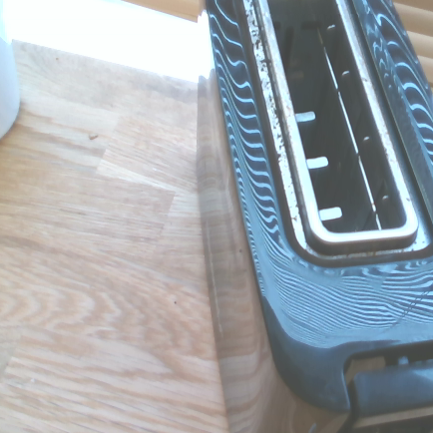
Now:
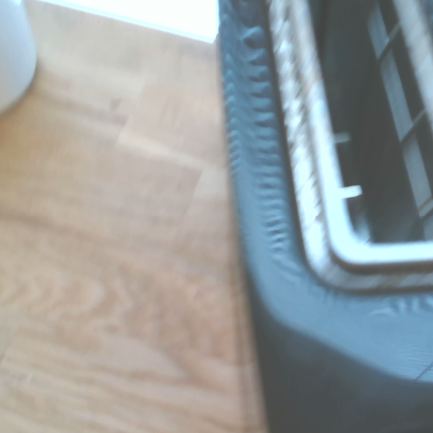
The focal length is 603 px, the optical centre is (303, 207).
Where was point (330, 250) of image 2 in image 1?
[306, 236]
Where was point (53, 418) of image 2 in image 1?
[56, 413]
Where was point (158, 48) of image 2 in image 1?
[129, 88]
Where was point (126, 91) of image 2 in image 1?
[102, 126]
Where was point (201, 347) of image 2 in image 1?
[183, 346]
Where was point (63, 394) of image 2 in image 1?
[63, 392]
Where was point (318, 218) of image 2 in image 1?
[296, 214]
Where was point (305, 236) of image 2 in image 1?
[288, 227]
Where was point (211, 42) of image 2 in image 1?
[178, 79]
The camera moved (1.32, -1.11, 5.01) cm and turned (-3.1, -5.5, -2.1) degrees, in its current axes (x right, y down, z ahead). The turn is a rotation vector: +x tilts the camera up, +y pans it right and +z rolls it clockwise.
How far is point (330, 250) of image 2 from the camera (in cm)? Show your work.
Match in image 1: (306, 236)
Lens distortion: small
With the camera's turn undone = (306, 236) rotated by (3.1, 5.5, 2.1) degrees = (364, 205)
Shift in y = 205 - 250 = -45 px
Pixels from centre = 205 - 207 = -2 px
Depth = (focal length · move down - pixels from centre · move ahead) / shift = (603 · (-1.11) - (-2) · 5.01) / (-45) = (-669.33 - (-10.02)) / (-45) = -659.31 / (-45) = 14.7 cm
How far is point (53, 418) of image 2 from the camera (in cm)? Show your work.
Match in image 1: (56, 413)
Lens distortion: small
With the camera's turn undone = (56, 413) rotated by (3.1, 5.5, 2.1) degrees = (118, 363)
Shift in x = 118 - 53 = 65 px
Pixels from centre = 118 - 303 = -185 px
Depth = (focal length · move right - pixels from centre · move ahead) / shift = (603 · 1.32 - (-185) · 5.01) / 65 = (795.96 - (-926.85)) / 65 = 1722.81 / 65 = 26.5 cm
